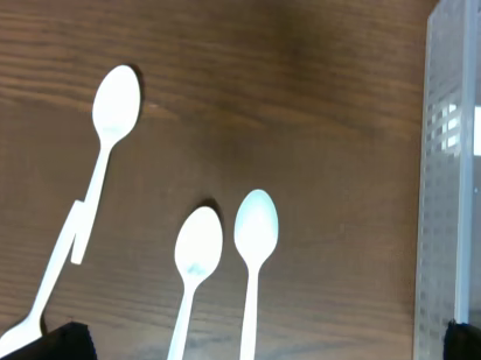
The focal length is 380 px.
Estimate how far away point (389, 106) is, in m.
0.342
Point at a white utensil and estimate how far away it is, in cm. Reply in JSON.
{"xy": [200, 234], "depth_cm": 31.3}
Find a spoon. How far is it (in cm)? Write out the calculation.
Location: (117, 100)
Edge pixels: (77, 264), (126, 66)
Size in the image = sqrt((126 - 77)^2 + (264 - 66)^2) = 204 px
Actual size ≈ 17.2 cm
Depth = focal length * actual size / size in the image = 380 * 17.2 / 204 = 32.0 cm
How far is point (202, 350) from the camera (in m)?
0.319
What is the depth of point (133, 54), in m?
0.329
